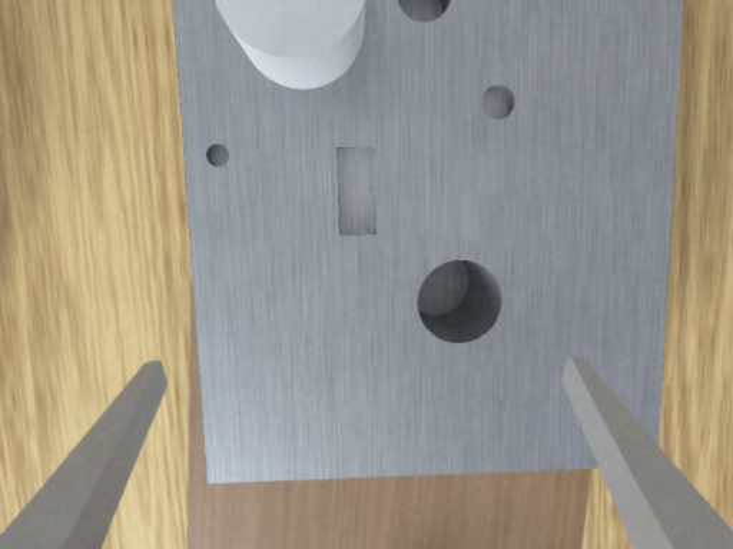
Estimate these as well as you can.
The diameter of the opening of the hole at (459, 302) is 1.3 inches.
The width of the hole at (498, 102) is 0.5 inches.
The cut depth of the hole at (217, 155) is 0.3 inches.
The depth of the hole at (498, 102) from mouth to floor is 0.3 inches.
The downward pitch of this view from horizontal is 82 deg.
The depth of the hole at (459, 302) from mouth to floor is 2.1 inches.
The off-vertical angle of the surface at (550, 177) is 90 deg.
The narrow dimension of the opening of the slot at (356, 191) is 0.5 inches.
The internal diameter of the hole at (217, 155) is 0.3 inches.
